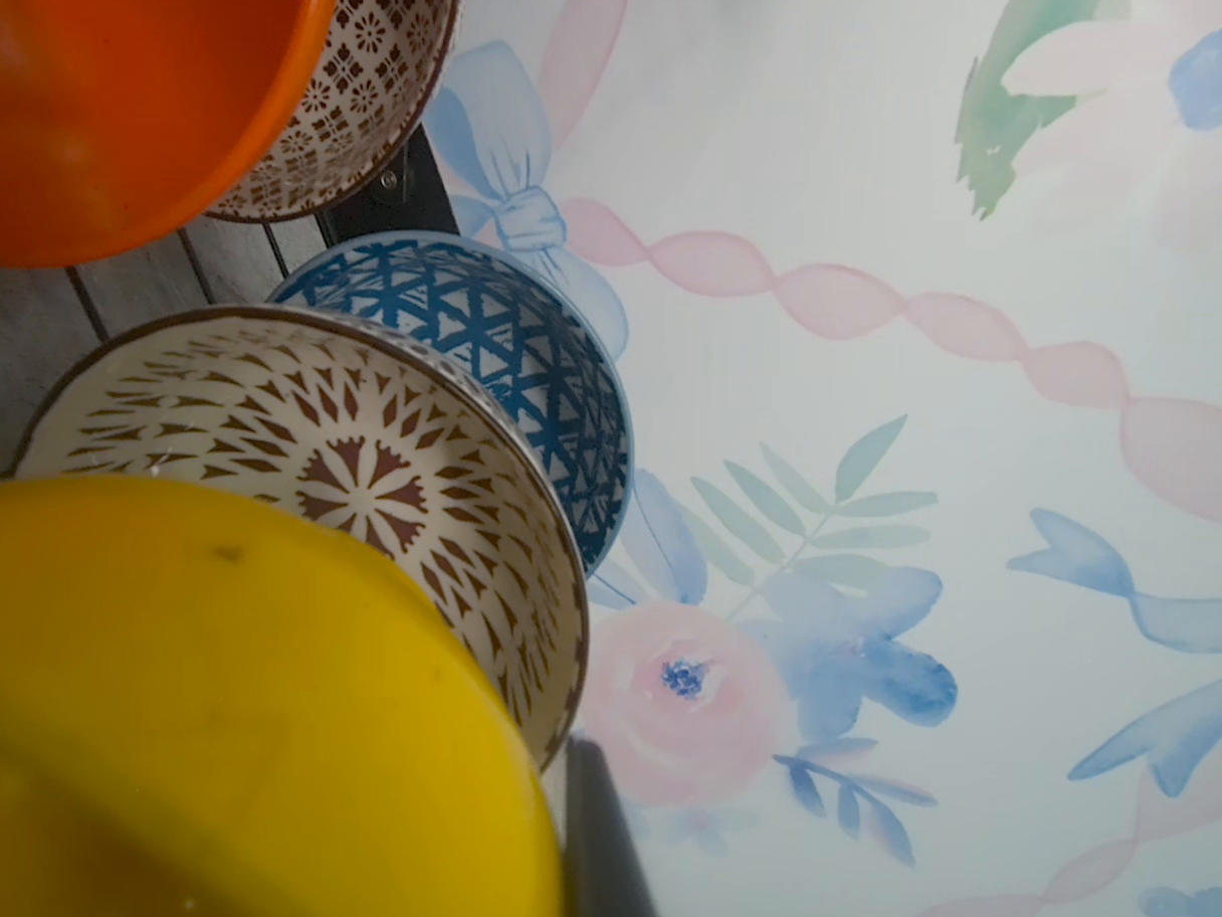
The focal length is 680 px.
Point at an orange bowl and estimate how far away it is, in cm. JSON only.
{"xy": [120, 40], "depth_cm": 11.8}
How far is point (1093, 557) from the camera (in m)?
0.309
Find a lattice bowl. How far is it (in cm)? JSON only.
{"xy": [388, 44], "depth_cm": 15.0}
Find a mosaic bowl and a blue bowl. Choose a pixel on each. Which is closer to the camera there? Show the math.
Mosaic bowl: at (280, 405), depth ≈ 15.8 cm
Blue bowl: at (582, 426), depth ≈ 21.1 cm
Compare the depths: 15.8 < 21.1
Closer to the camera: mosaic bowl
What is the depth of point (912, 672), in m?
0.351
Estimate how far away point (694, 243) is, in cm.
29.6
